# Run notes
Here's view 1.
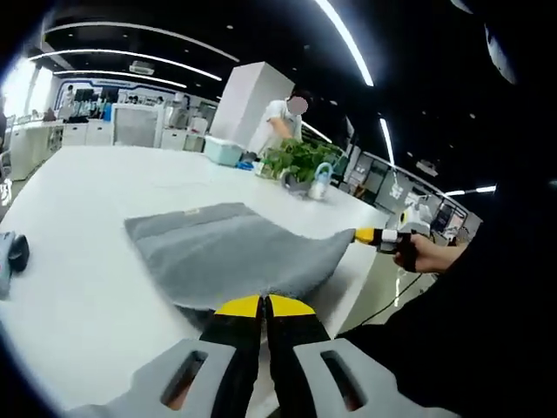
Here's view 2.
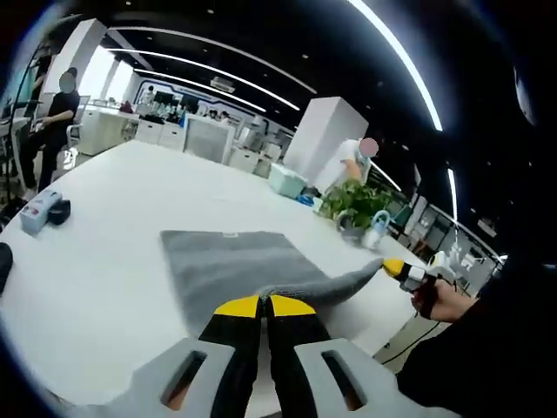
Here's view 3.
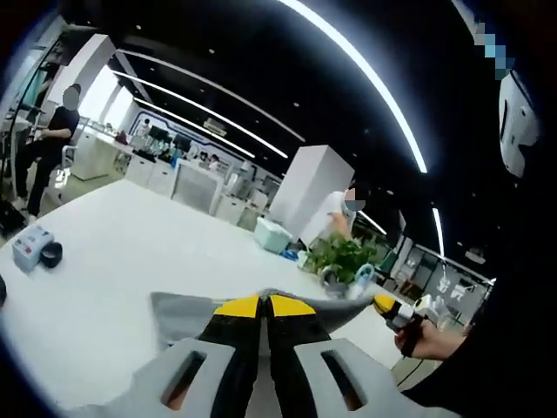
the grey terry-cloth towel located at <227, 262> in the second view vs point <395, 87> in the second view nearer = grey terry-cloth towel located at <227, 262> in the second view
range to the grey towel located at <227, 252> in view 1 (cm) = 30.5
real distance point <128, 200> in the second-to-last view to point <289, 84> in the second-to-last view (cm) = 467.0
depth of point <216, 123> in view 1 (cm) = 364.4
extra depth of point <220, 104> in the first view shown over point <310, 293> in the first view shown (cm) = 331.5
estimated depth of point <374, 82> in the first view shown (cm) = 195.6
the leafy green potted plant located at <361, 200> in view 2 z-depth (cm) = 83.5
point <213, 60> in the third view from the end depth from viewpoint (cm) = 322.1
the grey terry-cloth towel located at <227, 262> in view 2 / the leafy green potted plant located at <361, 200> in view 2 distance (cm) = 74.8
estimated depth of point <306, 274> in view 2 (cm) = 40.2
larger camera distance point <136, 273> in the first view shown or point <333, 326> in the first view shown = point <333, 326> in the first view shown
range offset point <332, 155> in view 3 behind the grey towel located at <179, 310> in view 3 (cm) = 339.8
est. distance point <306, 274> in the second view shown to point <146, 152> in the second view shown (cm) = 87.8
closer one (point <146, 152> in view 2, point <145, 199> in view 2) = point <145, 199> in view 2
